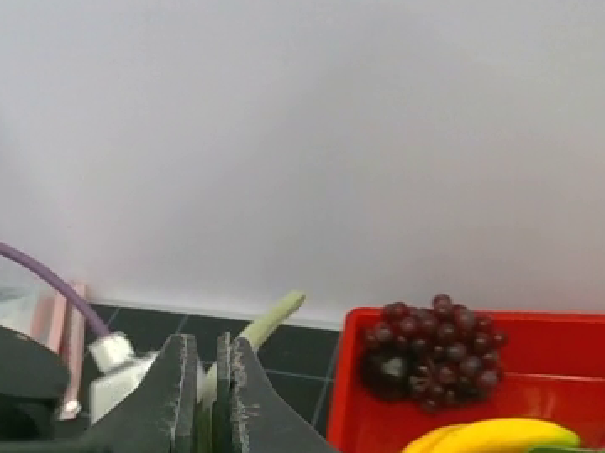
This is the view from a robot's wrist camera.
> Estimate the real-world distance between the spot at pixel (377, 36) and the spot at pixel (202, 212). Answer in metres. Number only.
0.296
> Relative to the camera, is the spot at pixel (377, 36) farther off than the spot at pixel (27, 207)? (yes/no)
No
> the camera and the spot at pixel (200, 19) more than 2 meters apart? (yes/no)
No
